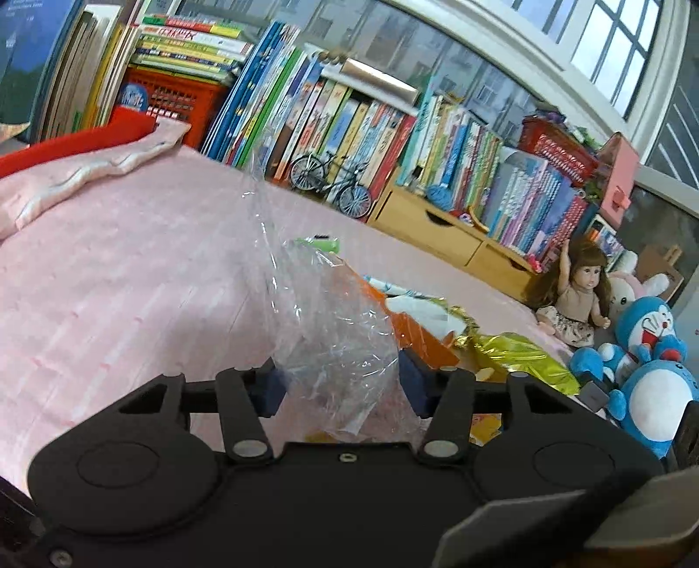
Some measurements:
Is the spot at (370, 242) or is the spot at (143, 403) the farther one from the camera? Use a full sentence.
For the spot at (370, 242) versus the spot at (143, 403), the deeper object is the spot at (370, 242).

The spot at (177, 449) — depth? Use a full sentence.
The picture puts the spot at (177, 449) at a depth of 5.4 cm.

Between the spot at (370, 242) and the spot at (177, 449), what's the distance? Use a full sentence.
Measured in 3D, the distance from the spot at (370, 242) to the spot at (177, 449) is 51.3 cm.

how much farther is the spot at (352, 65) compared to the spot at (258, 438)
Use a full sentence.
The depth offset of the spot at (352, 65) relative to the spot at (258, 438) is 48.5 cm.

